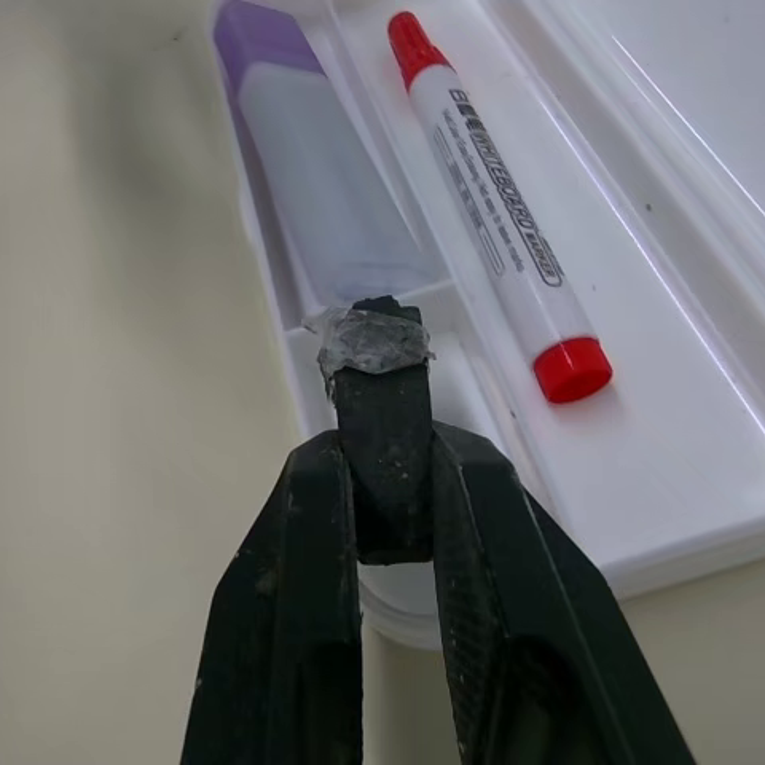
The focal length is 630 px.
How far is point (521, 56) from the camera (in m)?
0.175
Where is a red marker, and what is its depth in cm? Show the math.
Position in the image: (488, 195)
Endpoints: (465, 219), (518, 192)
Size in pixels = √((518 - 465)² + (219 - 192)²) = 59 px
Physical size ≈ 1.3 cm
Distance = focal length · physical size / size in pixels = 630 · 1.3 / 59 = 13.9 cm
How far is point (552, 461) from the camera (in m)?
0.123
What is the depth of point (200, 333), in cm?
15.3
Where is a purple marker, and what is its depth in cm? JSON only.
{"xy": [309, 150], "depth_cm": 15.0}
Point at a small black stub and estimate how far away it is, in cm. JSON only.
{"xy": [376, 343], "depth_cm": 9.4}
